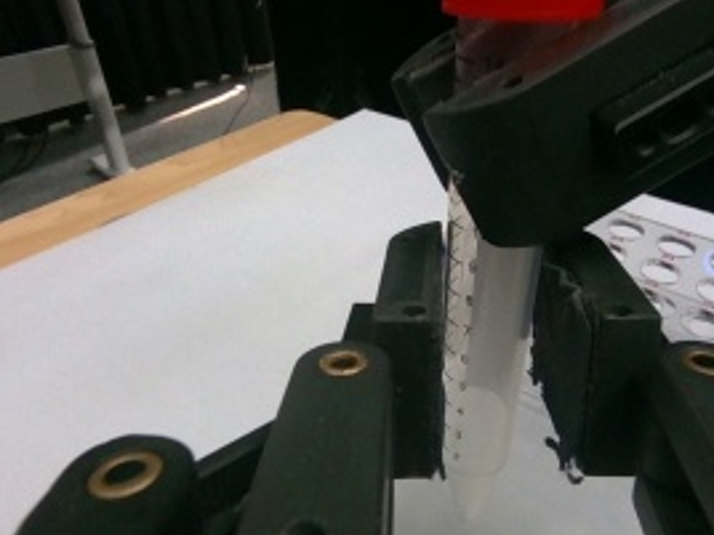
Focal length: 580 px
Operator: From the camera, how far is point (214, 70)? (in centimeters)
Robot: Around 242.7 cm.
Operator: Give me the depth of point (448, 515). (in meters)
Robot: It's about 0.227 m away.
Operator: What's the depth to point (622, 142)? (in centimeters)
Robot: 6.4 cm.
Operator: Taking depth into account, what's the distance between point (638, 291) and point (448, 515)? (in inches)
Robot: It comes to 7.0 in.
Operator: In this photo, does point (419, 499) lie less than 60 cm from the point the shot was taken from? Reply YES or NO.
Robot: YES
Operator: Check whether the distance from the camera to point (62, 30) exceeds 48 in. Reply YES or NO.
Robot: YES
